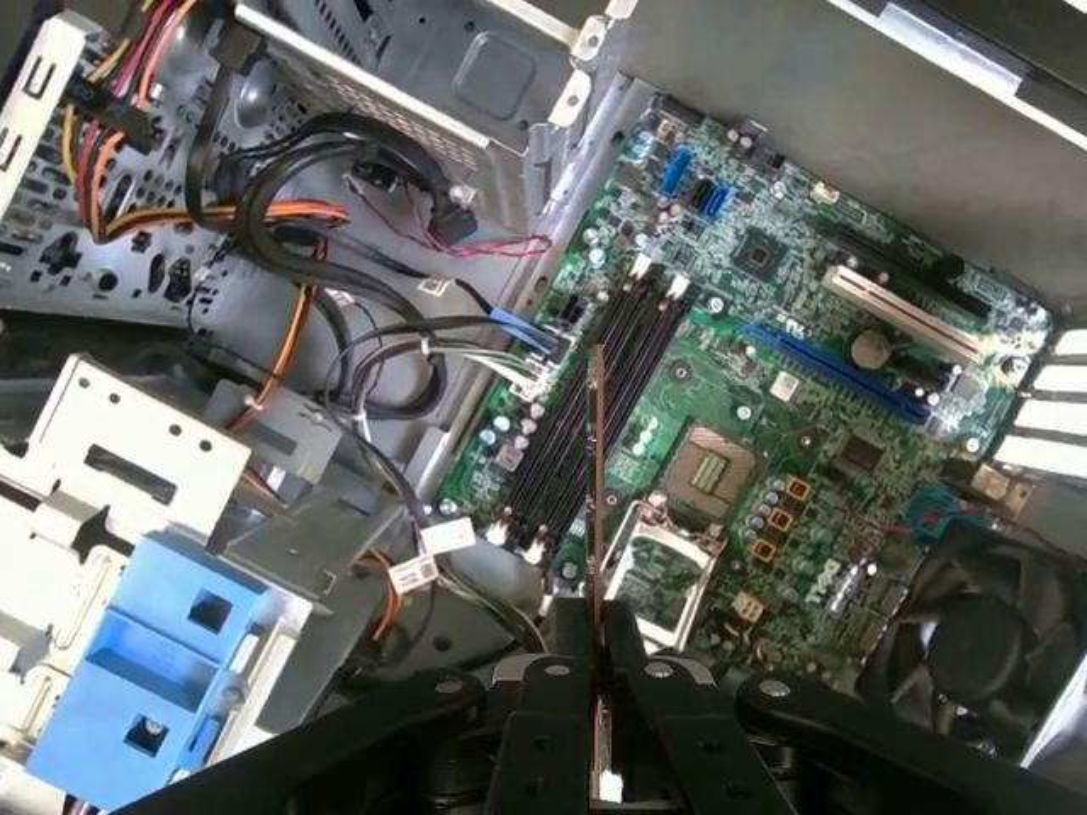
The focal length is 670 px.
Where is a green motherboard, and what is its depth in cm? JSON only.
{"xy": [790, 420], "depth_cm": 34.9}
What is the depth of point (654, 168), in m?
0.34
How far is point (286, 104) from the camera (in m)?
0.30
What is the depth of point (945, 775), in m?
0.08
